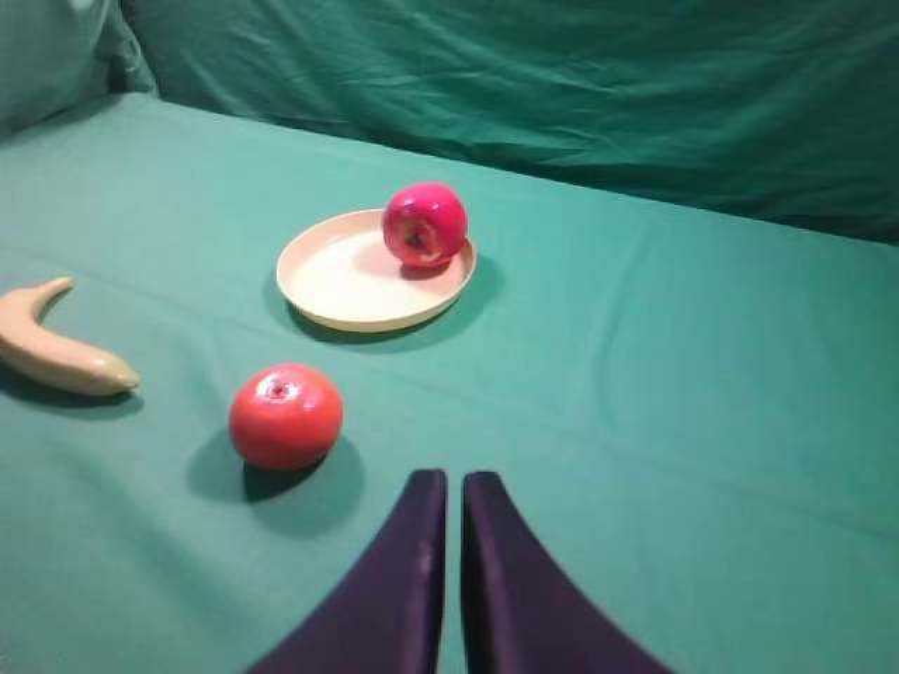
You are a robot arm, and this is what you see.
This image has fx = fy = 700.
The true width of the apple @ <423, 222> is 77 mm.
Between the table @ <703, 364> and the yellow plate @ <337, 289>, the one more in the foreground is the table.
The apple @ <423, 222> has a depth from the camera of 622 mm.
